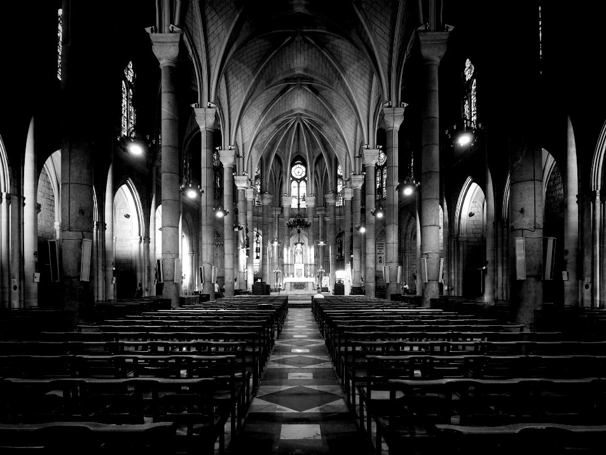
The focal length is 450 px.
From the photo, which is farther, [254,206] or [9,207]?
[254,206]

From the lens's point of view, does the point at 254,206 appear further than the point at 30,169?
Yes

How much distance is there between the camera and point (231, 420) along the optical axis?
4746 mm

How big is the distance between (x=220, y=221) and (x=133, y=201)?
16089 millimetres

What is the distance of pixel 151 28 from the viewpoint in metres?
17.1

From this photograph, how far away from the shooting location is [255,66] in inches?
1159

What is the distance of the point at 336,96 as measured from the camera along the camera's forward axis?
34751 mm

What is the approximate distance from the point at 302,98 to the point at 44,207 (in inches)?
918

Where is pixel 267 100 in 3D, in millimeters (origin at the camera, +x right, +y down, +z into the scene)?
(-2836, -10084, 35842)

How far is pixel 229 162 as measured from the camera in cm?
3000

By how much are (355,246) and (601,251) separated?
73.5 ft

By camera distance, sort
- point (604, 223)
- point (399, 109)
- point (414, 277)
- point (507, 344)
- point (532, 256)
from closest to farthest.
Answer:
point (507, 344) < point (532, 256) < point (604, 223) < point (399, 109) < point (414, 277)

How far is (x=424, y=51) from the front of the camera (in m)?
16.7

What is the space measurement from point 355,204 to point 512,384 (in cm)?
3344

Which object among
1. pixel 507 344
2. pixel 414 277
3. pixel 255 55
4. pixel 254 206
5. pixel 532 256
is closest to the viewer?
pixel 507 344

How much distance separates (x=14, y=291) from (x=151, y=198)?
12976mm

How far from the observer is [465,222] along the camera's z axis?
26194 millimetres

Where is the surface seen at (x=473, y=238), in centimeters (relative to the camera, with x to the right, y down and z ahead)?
(994, 67, 2624)

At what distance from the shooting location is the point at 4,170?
15.6m

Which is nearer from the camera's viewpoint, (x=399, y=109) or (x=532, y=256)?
(x=532, y=256)

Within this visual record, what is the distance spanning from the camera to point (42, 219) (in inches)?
796

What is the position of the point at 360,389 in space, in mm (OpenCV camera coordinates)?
(641, 1809, 5040)

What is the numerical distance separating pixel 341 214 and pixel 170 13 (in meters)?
34.8
